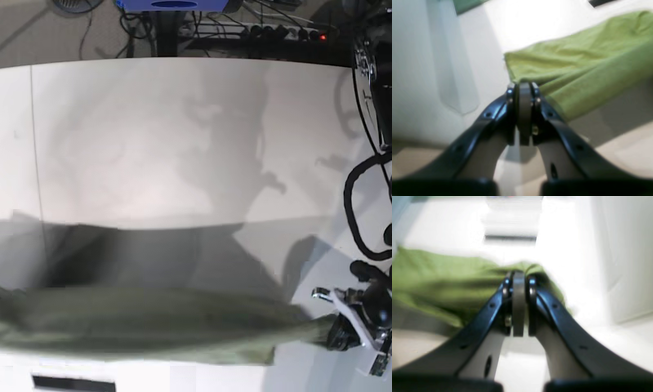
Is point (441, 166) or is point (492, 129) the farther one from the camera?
point (492, 129)
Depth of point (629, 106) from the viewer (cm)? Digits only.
33.7
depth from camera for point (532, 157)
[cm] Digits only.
33.9
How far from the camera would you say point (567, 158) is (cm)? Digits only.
6.1
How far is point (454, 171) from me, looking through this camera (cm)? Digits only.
5.1
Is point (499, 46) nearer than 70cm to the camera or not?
Yes
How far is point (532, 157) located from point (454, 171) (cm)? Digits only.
31.2
